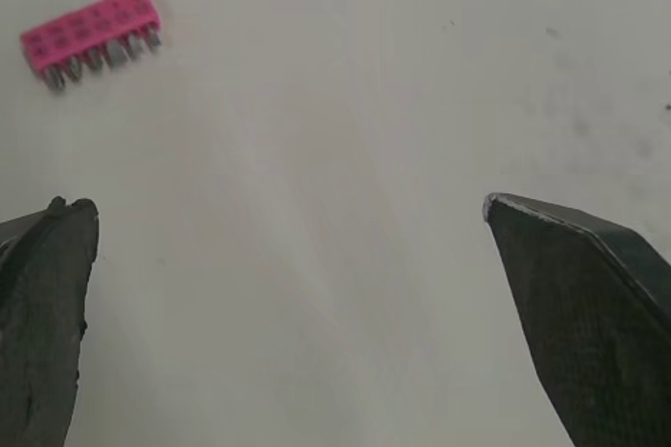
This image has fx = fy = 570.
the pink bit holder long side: 1.9 inches
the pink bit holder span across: 0.9 inches
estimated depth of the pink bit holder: 8.0 inches
